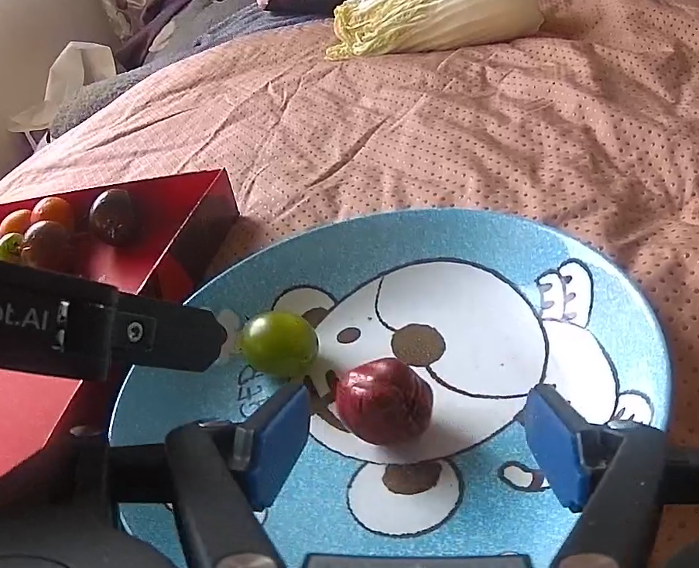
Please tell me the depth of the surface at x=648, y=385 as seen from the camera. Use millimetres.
Around 164 mm.
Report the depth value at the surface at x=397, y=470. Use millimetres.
Depth: 194 mm.
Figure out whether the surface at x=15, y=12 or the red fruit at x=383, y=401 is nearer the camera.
The red fruit at x=383, y=401 is in front.
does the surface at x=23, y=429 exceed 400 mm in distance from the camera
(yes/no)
No.
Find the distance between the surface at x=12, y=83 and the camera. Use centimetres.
It's 131.2 cm away.
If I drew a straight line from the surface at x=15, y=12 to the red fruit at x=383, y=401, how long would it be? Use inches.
Around 64.3 in.
